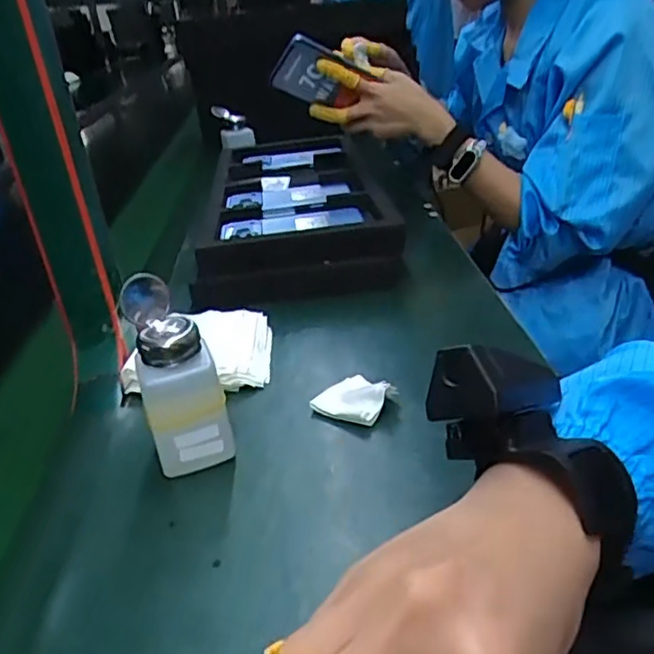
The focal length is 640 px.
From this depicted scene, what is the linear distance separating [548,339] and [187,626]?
603 mm

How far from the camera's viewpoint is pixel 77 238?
490 mm

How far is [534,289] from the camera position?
0.869 metres

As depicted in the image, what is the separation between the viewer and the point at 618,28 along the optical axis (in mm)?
648

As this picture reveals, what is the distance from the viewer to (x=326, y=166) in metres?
0.955

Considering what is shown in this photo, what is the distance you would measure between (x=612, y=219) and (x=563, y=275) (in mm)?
134

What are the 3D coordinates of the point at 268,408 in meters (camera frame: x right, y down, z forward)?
(-0.047, 0.065, 0.506)

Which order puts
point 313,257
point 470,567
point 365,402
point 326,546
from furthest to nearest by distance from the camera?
point 313,257, point 365,402, point 326,546, point 470,567

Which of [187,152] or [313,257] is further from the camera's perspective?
[187,152]

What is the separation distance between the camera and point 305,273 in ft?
2.173

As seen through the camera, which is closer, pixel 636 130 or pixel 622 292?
pixel 636 130

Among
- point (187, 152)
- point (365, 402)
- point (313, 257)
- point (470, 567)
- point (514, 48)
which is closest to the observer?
point (470, 567)

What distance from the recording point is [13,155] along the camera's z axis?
0.457m

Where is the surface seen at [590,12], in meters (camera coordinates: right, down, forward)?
(0.272, -0.324, 0.656)

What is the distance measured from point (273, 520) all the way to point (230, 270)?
32.3cm

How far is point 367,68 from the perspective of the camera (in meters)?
0.803

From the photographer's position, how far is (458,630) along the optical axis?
0.179 metres

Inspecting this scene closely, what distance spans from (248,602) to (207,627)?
25mm

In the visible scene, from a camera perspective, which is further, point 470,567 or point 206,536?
point 206,536

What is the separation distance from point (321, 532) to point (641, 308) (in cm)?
64.3

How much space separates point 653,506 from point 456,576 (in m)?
0.111

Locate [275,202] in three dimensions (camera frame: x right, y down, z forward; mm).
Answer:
(-65, -156, 793)

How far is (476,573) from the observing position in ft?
0.641
